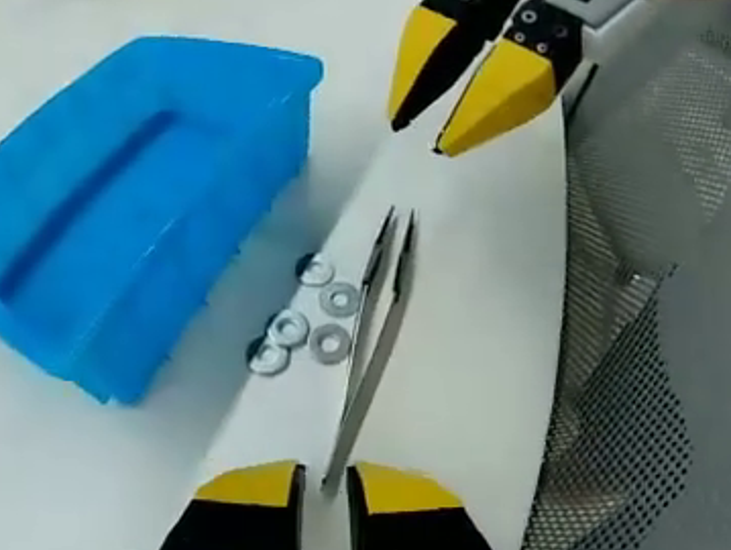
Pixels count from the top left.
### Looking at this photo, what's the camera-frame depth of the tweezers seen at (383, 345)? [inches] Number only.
6.3

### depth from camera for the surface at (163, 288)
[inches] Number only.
5.0

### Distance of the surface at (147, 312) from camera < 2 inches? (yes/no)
No

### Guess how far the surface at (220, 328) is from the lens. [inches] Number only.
6.2

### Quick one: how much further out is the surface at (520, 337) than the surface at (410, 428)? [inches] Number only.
0.9

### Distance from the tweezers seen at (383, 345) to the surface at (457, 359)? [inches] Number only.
1.1

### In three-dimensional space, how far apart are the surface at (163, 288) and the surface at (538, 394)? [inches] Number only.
5.5

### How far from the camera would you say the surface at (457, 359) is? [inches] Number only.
6.2

